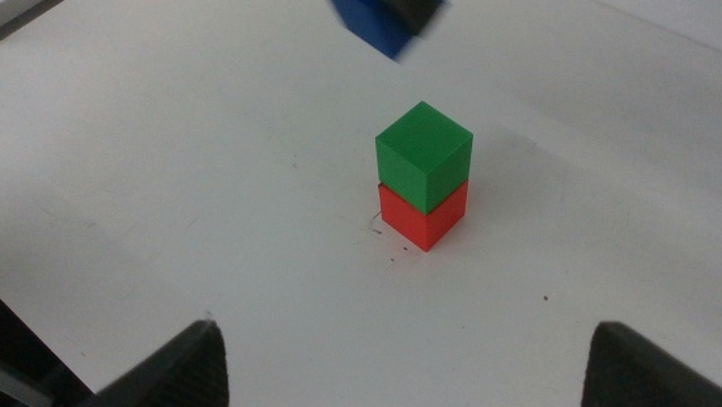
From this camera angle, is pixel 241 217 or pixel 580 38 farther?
pixel 580 38

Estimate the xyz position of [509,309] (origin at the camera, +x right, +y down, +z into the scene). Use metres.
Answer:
(0.114, 0.081, 0.452)

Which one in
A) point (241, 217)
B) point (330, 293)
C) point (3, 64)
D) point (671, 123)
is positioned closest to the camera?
point (330, 293)

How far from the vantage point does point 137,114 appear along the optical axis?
589 millimetres

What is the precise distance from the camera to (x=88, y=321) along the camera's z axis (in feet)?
1.525

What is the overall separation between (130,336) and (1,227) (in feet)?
0.571

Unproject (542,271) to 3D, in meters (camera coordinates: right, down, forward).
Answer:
(0.144, 0.054, 0.471)

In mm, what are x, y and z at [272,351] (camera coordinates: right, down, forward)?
(-66, 110, 440)

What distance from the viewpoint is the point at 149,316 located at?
0.464 m

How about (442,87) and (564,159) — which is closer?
(564,159)

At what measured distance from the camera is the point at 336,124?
572 millimetres

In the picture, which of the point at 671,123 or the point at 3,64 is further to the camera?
the point at 3,64

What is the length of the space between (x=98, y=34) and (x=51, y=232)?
0.260m

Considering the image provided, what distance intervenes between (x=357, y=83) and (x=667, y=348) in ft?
1.202

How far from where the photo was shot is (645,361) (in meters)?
0.097

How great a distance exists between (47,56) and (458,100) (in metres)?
0.442

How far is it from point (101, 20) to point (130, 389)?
2.253 ft

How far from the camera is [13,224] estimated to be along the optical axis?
522 mm

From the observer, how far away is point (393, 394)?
0.417 m

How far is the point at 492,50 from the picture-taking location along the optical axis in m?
0.630

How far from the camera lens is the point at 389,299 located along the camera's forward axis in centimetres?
46.0

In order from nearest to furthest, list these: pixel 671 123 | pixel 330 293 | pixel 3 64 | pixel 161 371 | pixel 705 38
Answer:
pixel 161 371 < pixel 330 293 < pixel 671 123 < pixel 705 38 < pixel 3 64

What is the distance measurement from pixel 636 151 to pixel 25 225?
1.803ft
